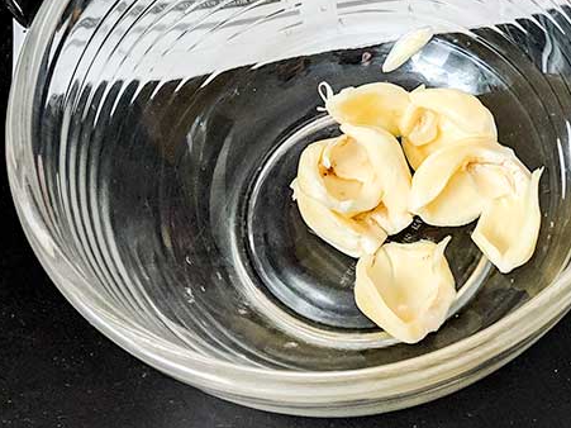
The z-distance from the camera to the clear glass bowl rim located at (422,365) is 58.6 cm.
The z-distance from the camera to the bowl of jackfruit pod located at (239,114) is 74.8 cm.
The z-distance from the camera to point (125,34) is 72.5 cm.
